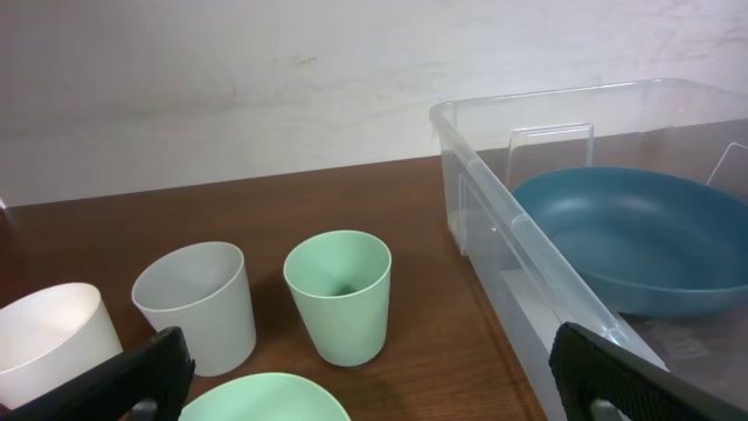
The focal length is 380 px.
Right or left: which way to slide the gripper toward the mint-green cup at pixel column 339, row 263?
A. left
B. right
A. left
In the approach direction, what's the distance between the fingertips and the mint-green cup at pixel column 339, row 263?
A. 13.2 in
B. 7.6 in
B. 7.6 in
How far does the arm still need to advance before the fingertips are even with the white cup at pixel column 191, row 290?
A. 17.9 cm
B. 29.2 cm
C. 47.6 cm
A. 17.9 cm
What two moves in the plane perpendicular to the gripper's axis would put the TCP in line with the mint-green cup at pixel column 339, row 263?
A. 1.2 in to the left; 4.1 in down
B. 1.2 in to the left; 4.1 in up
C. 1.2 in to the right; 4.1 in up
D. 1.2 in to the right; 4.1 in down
A. 1.2 in to the left; 4.1 in down
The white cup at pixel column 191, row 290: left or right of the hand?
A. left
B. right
A. left
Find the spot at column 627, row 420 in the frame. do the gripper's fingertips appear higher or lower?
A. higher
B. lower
A. higher
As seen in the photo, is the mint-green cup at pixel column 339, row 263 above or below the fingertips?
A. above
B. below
A. above
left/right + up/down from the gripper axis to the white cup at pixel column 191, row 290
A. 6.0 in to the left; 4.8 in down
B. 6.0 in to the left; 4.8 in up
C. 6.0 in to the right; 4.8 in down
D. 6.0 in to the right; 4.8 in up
A. 6.0 in to the left; 4.8 in down
